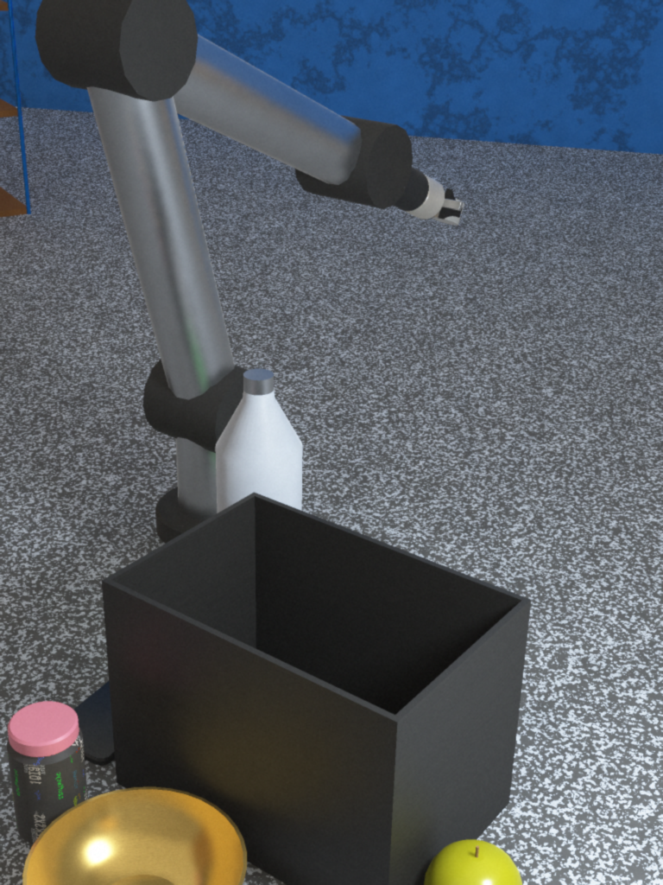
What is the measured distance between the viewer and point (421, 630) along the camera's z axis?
1090 mm

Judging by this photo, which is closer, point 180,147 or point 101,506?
point 180,147

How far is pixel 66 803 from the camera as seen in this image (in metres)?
1.028

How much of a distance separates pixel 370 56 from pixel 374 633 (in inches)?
110.36

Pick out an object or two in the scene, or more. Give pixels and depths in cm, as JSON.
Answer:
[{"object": "jar", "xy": [45, 765], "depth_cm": 100.2}]

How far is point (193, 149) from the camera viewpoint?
11.300 ft

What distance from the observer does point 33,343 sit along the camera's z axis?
209.5cm

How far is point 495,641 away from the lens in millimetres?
973

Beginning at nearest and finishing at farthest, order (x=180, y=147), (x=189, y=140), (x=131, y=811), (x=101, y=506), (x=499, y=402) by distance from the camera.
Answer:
(x=131, y=811), (x=180, y=147), (x=101, y=506), (x=499, y=402), (x=189, y=140)

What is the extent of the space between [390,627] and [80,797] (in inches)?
12.17

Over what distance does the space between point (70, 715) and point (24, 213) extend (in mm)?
2003

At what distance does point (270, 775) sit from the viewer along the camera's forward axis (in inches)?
38.43

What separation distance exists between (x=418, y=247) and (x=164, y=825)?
180.4cm

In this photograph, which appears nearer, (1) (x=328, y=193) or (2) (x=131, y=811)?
(2) (x=131, y=811)

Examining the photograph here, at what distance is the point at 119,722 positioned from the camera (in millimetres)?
1082

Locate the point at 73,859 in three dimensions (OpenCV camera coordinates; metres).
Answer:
(-0.213, 0.345, 1.006)

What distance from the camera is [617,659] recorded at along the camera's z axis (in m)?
1.307

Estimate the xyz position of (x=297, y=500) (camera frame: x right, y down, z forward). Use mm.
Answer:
(-35, 59, 1236)
